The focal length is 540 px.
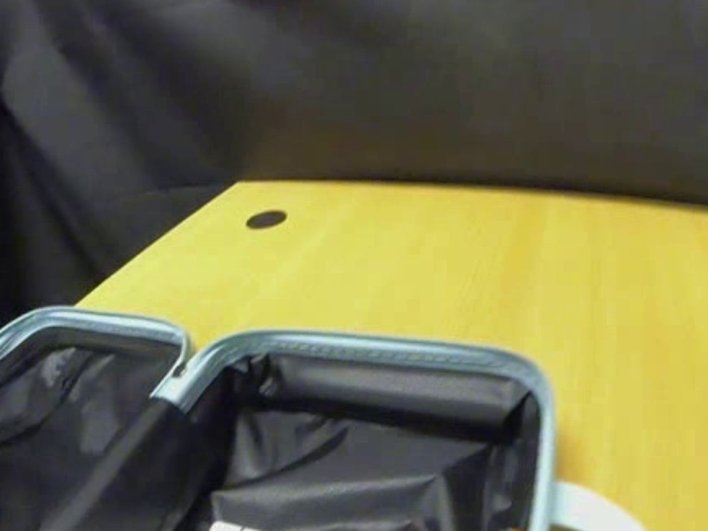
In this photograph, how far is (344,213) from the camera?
685mm

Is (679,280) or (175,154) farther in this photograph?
(175,154)

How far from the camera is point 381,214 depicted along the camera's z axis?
66.4 cm

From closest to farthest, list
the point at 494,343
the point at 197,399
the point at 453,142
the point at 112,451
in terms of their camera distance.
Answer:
the point at 112,451, the point at 197,399, the point at 494,343, the point at 453,142

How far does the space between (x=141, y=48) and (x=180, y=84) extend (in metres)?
0.09

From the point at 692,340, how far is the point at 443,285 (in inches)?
9.62

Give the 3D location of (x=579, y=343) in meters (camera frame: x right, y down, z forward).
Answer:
(0.189, 0.070, 0.405)

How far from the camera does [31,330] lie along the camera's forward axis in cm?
41.0

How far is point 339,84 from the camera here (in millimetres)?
637

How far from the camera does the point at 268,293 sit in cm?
54.7

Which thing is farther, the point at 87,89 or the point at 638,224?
the point at 87,89

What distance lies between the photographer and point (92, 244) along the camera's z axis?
33.76 inches

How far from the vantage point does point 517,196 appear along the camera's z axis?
0.67 metres

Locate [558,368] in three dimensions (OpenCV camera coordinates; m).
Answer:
(0.162, 0.089, 0.383)

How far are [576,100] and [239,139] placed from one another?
45.6cm

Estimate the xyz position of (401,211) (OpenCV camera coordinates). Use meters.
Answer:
(0.061, -0.079, 0.666)

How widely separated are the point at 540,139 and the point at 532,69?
0.10 meters

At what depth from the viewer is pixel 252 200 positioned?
0.77 m

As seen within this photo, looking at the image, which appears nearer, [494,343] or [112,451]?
[112,451]

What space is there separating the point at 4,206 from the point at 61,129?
0.579ft

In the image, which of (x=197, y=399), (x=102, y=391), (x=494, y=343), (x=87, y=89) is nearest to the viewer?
(x=197, y=399)

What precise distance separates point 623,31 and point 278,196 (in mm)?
535

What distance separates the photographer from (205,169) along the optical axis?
0.77 metres
